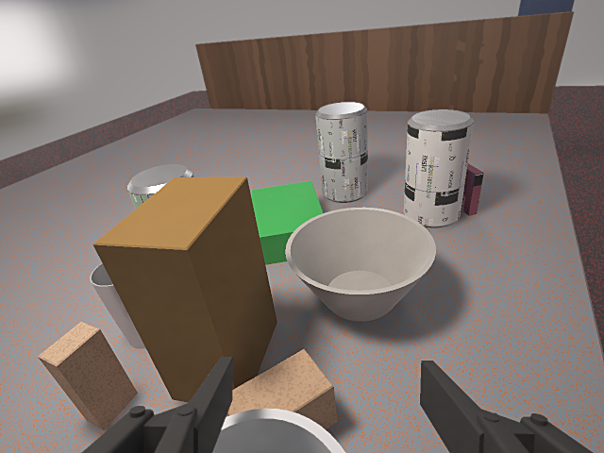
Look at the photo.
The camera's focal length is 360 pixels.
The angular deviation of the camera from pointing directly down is 58 degrees.
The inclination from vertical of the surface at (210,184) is 90 degrees.
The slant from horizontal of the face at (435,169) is 90 degrees.
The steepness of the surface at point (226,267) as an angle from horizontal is 90 degrees.
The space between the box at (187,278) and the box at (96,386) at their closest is 1.2 inches.
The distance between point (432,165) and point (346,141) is 4.5 inches.
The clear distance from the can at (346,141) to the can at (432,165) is 2.4 inches.
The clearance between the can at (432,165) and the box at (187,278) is 8.3 inches.
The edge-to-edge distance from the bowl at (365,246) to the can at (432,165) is 2.9 inches.
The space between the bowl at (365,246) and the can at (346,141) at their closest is 4.6 inches.
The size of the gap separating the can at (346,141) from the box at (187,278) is 8.7 inches.
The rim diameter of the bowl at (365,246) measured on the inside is 4.7 inches.
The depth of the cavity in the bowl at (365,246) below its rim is 2.2 inches.
